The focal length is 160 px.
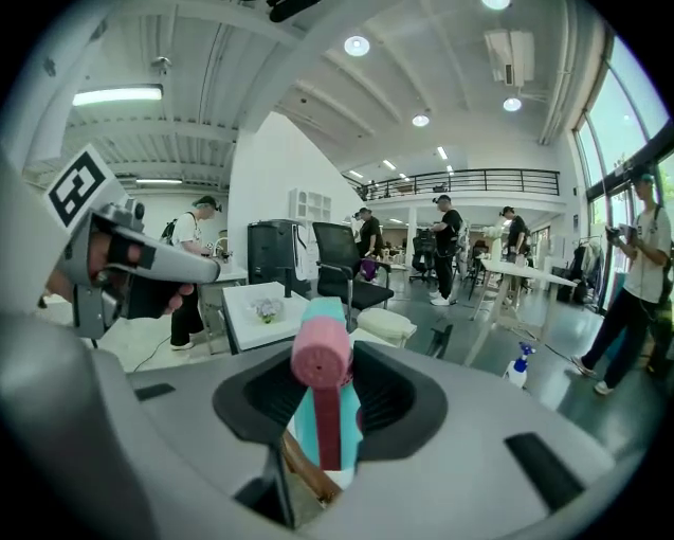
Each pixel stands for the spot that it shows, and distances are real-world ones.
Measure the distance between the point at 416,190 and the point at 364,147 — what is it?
275.1cm

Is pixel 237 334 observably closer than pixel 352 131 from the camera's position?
Yes

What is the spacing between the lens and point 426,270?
2.89m

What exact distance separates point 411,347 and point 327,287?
0.84 metres

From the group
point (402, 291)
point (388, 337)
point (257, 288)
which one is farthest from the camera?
point (402, 291)

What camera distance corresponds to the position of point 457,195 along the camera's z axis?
151.67 inches

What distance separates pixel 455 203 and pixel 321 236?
489.8 centimetres

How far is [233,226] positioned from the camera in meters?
1.84

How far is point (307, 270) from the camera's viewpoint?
2.19 metres

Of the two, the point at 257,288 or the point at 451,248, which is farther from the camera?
the point at 451,248

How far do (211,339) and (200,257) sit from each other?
1888 millimetres

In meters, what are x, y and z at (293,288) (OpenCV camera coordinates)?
(-0.567, 0.244, 2.037)

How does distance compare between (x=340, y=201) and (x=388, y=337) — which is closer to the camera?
(x=388, y=337)

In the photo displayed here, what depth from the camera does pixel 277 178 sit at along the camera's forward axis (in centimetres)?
265.4

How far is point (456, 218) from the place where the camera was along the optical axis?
5.600ft

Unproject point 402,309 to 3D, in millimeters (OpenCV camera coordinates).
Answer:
(816, 497, 1878)

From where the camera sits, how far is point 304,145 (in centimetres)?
290.3

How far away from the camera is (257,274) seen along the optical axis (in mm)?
1913

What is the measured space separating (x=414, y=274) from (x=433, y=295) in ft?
4.41

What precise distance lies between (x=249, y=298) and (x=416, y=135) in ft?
21.74

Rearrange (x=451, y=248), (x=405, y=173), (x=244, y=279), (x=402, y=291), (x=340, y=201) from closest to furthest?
(x=244, y=279)
(x=451, y=248)
(x=402, y=291)
(x=340, y=201)
(x=405, y=173)

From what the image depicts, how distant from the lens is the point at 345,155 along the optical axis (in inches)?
232.65

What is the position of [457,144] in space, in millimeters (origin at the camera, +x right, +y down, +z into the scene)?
(3757, -3861, 3420)
